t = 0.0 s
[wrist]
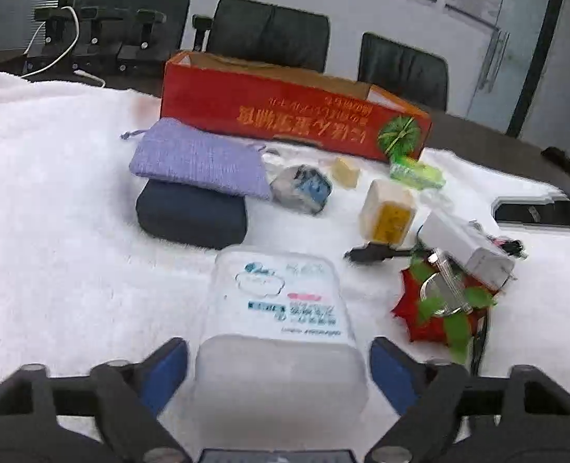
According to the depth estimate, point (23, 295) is 168 millimeters from the camera.
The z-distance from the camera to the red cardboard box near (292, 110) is 415 millimeters.
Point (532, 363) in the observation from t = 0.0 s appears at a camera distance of 211 millimeters.
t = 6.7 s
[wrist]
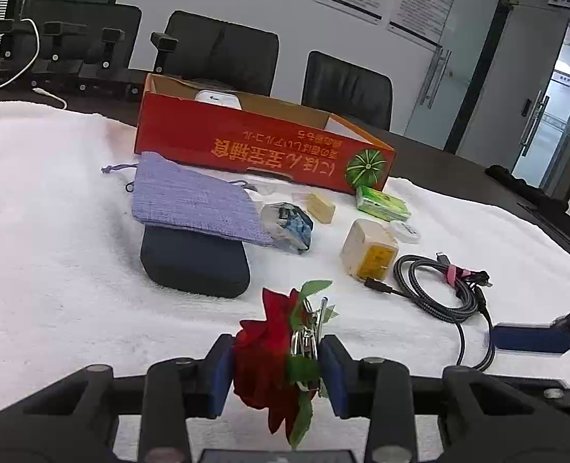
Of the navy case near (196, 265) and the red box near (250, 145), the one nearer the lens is the navy case.
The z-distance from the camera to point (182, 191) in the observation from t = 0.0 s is 239 millimeters.
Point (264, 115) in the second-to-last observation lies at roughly 415 millimeters from the camera.
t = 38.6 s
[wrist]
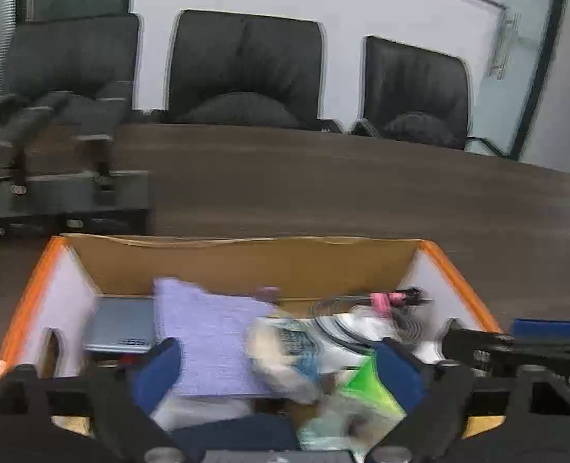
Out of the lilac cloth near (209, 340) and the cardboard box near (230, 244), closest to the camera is the lilac cloth.
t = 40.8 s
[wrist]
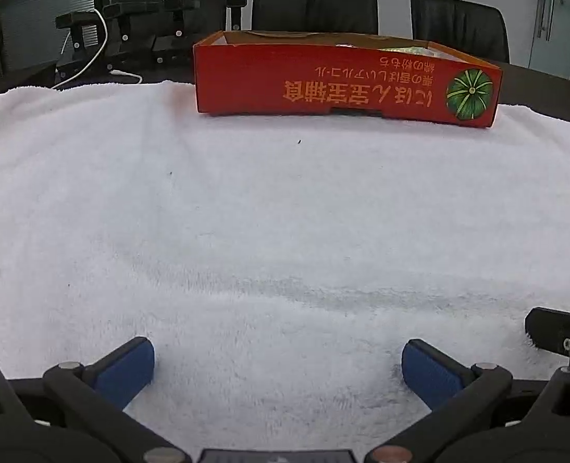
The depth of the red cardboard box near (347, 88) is 358 millimeters.
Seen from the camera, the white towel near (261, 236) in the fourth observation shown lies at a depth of 213 millimeters.
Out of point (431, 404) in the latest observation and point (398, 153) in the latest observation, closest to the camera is point (431, 404) in the latest observation.
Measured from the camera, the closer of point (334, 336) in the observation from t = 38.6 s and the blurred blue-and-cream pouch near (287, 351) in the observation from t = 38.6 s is the blurred blue-and-cream pouch near (287, 351) in the observation from t = 38.6 s.
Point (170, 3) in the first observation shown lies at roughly 1323 millimeters from the camera.
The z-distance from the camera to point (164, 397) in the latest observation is 131 millimeters.
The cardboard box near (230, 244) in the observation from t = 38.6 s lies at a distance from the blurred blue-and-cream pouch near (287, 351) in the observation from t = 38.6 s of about 111 millimeters.
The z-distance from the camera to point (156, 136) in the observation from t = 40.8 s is 329 millimeters.
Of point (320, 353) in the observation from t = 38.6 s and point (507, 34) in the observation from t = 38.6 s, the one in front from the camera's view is point (320, 353) in the observation from t = 38.6 s.
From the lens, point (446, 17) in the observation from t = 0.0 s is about 2642 millimeters away.
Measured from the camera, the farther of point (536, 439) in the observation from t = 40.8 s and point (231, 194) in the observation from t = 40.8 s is point (231, 194) in the observation from t = 40.8 s.
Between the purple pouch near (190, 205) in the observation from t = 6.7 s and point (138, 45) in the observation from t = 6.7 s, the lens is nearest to the purple pouch near (190, 205) in the observation from t = 6.7 s.
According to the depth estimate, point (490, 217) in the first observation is 409 millimeters from the camera.
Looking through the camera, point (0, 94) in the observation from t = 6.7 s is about 498 millimeters away.
